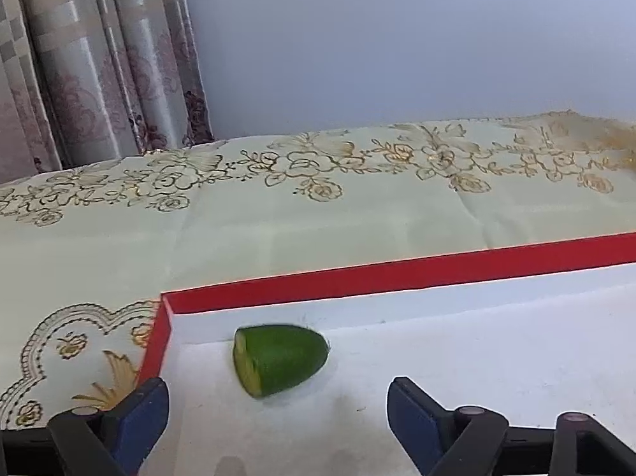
### which direction does the red-walled white tray at (596, 326) need to be dragged to reach the green chunk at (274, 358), right or left?
(a) right
(b) left
(b) left

### is a 6.1 cm opening between the fingers too small for the green chunk?
(a) Yes
(b) No
(b) No

